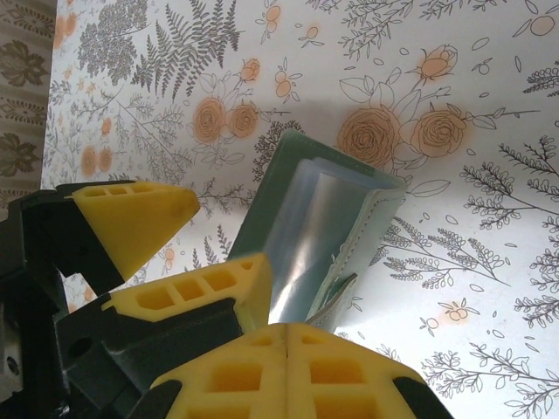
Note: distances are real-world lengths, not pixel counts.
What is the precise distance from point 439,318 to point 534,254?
5.6 cm

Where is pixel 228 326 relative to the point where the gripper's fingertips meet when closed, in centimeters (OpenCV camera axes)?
(-1.8, 0.1, 1.5)

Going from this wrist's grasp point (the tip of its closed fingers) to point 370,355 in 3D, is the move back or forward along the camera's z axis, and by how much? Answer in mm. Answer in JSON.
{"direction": "back", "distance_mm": 22}

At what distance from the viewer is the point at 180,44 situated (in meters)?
0.321

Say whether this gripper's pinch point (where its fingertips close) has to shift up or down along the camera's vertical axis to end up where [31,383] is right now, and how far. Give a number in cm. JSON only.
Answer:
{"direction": "down", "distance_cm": 1.8}

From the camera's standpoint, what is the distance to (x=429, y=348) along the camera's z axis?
187 millimetres

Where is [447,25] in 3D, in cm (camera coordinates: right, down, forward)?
(9.1, -10.1, 18.6)

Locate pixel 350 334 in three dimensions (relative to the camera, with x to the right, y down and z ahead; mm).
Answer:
(43, 79, 214)

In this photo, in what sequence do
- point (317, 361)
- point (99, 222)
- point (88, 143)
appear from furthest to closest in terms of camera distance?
point (88, 143) > point (99, 222) > point (317, 361)

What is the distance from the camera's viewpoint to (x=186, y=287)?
11.7 cm

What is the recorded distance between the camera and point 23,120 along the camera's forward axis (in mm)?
537

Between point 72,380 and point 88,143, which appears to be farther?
point 88,143

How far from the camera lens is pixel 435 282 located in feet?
0.611

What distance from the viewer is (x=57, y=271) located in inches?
6.30

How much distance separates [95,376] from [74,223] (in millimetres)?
96

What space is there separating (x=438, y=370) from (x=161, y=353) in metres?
0.155

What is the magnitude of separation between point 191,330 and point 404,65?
18.5cm

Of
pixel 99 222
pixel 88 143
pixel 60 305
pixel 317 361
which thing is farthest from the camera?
pixel 88 143

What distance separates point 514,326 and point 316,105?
0.171 meters

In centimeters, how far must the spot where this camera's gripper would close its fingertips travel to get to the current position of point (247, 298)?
2.5

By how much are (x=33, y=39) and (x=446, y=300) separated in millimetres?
671

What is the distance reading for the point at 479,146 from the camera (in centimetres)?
17.6

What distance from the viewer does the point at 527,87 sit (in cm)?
16.4

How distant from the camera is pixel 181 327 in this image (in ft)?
0.320

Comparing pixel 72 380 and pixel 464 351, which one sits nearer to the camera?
pixel 72 380

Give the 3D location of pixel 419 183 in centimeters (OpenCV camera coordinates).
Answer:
(7.8, -1.4, 19.2)
